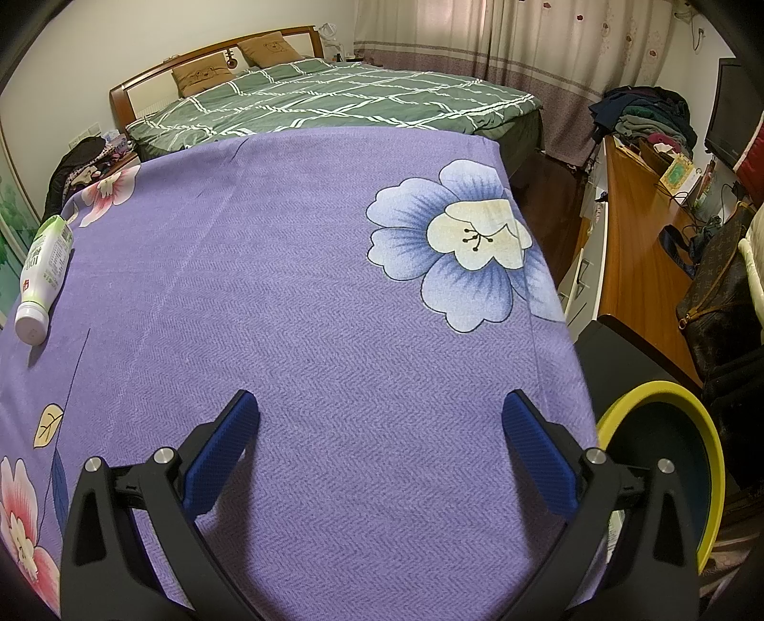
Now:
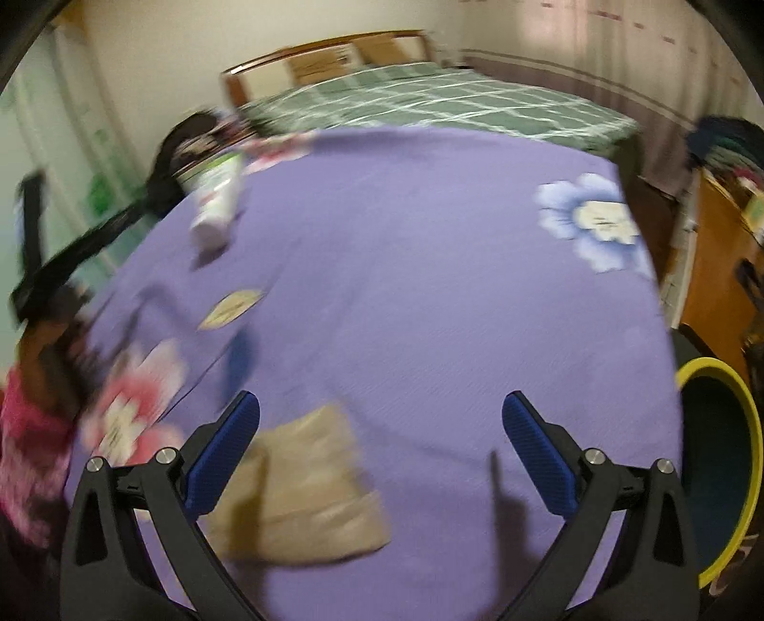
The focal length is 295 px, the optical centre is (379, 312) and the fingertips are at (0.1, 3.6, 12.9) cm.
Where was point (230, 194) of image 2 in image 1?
[42, 276]
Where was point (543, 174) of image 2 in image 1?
[390, 173]
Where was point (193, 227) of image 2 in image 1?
[16, 321]
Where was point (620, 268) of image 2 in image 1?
[500, 317]
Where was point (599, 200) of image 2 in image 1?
[472, 200]
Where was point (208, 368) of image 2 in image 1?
[46, 494]
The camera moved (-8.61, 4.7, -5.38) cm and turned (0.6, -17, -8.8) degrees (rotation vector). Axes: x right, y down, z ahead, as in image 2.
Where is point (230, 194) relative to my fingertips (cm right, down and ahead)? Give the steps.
In image 1: (42, 276)
Lens distortion: too large to triangulate
Depth by eye ≈ 26.0 cm
Right of the camera ≈ -15.4 cm
Down from the camera ≈ -12.2 cm
From the fingertips = (right, down, depth) - fingertips = (-15.4, -12.2, 26.0) - (0.1, 3.6, 12.9) = (-15.5, -15.8, 13.1) cm
Would the fingertips close on that exact spot? no
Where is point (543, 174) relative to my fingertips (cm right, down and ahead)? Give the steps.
In image 1: (390, 173)
Lens distortion: too large to triangulate
Depth by eye ≈ 24.0 cm
Right of the camera ≈ 16.6 cm
Down from the camera ≈ -14.0 cm
From the fingertips = (right, down, depth) - fingertips = (16.6, -14.0, 24.0) - (0.1, 3.6, 12.9) = (16.5, -17.6, 11.1) cm
Would the fingertips close on that exact spot? no
